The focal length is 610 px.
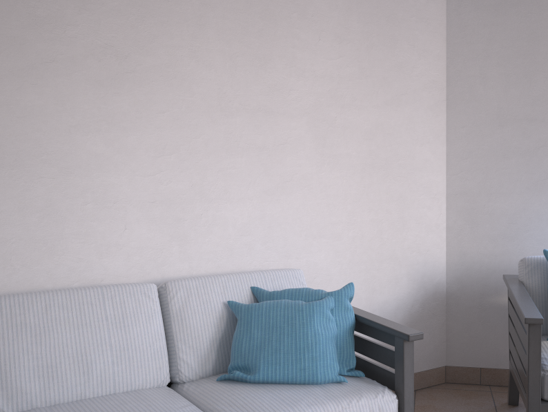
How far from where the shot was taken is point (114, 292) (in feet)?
7.43

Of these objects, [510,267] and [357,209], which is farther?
[510,267]

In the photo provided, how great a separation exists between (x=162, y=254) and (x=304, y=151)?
839mm

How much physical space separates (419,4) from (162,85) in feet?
5.05

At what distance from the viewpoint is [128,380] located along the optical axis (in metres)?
2.17

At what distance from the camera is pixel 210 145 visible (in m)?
2.66

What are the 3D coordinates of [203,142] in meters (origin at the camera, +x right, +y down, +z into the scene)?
(-0.30, -0.27, 2.64)

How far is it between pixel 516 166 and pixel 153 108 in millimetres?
1973

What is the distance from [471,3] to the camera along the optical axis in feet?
10.9

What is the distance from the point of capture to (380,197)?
3.15 meters

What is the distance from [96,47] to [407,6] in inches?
65.5

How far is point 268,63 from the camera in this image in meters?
2.80

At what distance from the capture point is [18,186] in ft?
7.47

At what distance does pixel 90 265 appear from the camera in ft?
7.92

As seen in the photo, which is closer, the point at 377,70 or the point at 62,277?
the point at 62,277

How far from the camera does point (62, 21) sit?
2344mm

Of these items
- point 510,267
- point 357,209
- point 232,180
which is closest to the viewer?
point 232,180

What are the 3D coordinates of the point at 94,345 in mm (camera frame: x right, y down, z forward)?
(-627, 488, 2145)

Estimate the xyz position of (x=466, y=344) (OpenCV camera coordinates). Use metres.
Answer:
(1.08, 0.78, 3.39)

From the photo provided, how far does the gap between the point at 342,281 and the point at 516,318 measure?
32.5 inches

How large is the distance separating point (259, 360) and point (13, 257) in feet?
3.21

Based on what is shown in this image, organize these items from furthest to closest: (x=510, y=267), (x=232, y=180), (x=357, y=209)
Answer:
(x=510, y=267) > (x=357, y=209) > (x=232, y=180)

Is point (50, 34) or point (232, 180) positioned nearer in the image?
point (50, 34)
